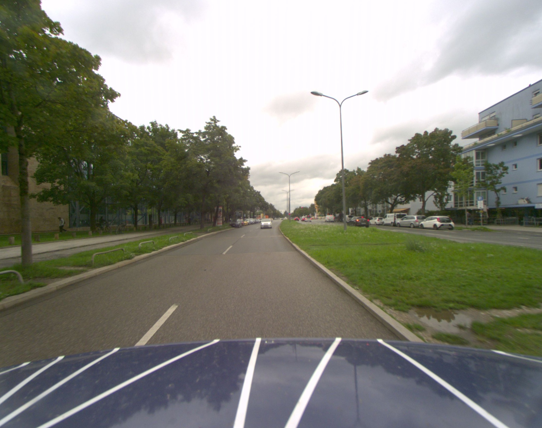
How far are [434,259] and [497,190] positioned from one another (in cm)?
2988

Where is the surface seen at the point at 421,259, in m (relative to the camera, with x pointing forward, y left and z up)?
(7.54, -4.64, -1.40)

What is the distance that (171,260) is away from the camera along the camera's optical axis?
377 inches

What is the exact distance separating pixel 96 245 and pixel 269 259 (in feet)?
36.4

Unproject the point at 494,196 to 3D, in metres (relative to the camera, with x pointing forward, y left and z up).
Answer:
(33.18, -29.64, 2.33)

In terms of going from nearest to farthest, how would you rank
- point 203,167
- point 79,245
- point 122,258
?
point 122,258 → point 79,245 → point 203,167

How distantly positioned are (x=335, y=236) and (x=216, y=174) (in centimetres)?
1608

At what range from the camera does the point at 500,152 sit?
32.4 metres

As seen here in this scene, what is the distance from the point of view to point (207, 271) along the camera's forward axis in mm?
7327

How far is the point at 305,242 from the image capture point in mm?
12655

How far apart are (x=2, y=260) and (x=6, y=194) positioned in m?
21.9

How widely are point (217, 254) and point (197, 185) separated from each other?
53.9ft

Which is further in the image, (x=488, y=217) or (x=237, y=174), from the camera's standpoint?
(x=488, y=217)

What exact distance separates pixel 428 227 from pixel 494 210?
494 inches

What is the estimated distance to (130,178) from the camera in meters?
19.9

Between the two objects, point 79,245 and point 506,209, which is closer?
point 79,245

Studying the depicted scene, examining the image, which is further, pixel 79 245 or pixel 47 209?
pixel 47 209

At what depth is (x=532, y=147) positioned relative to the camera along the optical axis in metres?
28.3

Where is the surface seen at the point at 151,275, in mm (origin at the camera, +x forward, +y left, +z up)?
(6972, 3654, -1879)

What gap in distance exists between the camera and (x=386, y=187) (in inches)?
1570

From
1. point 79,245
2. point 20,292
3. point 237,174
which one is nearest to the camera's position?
point 20,292

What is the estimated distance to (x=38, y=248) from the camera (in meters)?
12.2

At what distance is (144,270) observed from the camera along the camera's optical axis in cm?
758
